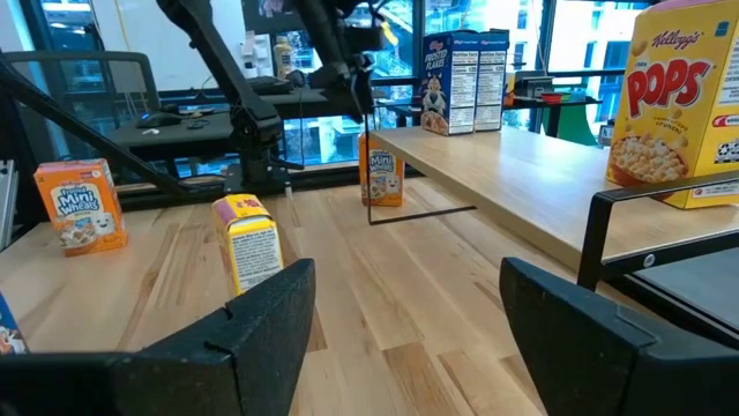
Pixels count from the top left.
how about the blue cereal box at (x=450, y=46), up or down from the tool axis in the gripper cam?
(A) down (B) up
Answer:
(B) up
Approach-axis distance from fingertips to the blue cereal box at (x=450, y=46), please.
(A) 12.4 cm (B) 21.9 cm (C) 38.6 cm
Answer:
(C) 38.6 cm
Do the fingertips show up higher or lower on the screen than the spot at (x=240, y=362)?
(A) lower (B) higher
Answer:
(B) higher
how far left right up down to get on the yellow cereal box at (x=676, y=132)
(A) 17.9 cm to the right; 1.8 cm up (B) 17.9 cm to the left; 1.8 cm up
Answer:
(A) 17.9 cm to the right; 1.8 cm up
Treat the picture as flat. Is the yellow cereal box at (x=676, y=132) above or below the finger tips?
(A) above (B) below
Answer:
(A) above
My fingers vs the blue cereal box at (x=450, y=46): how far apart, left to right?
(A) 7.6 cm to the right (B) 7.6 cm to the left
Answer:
(A) 7.6 cm to the right
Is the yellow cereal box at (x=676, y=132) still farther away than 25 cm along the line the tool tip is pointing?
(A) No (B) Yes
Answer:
(A) No
